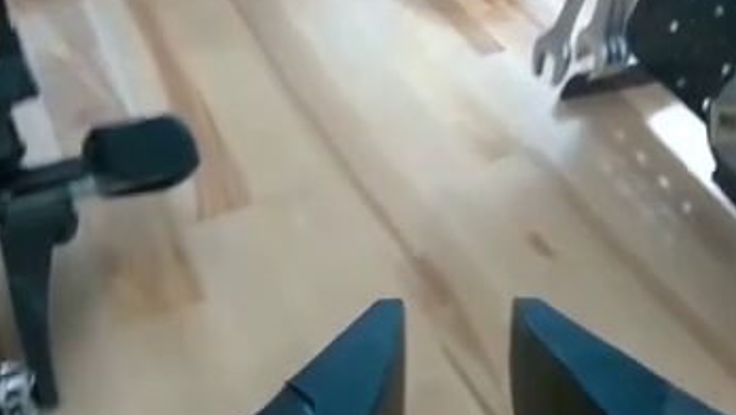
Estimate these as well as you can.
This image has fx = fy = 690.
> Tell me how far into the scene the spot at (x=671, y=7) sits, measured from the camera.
Approx. 42.9 centimeters.
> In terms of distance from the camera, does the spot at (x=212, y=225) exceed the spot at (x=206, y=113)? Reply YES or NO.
NO.
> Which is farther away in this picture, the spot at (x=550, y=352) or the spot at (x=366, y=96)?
The spot at (x=366, y=96).
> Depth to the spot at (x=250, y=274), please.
Approx. 33.9 centimeters.
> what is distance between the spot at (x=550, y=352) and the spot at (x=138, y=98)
Approx. 38.2 centimeters.
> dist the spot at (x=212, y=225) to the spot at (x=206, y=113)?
Approx. 9.0 centimeters.
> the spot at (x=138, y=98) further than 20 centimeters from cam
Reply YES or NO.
YES.
